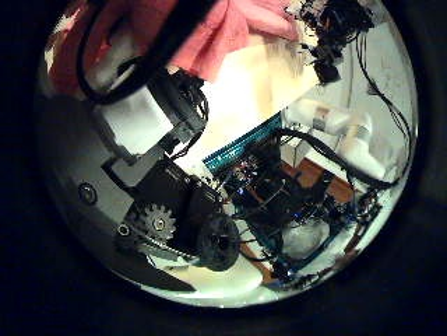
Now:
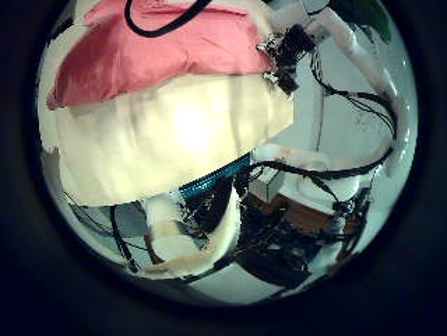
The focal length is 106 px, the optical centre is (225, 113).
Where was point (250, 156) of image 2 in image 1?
[281, 116]
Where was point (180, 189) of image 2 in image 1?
[205, 161]
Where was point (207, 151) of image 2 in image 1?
[232, 111]
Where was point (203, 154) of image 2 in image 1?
[227, 115]
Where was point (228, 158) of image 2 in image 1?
[259, 119]
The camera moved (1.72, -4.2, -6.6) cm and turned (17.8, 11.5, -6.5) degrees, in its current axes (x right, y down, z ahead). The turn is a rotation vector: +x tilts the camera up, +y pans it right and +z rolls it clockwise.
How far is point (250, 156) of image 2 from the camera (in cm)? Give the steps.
In image 1: (281, 116)
Lens distortion: too large to triangulate
Depth by eye ≈ 46.0 cm
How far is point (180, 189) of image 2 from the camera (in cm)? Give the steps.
In image 1: (205, 161)
Lens distortion: too large to triangulate
Depth by eye ≈ 28.0 cm
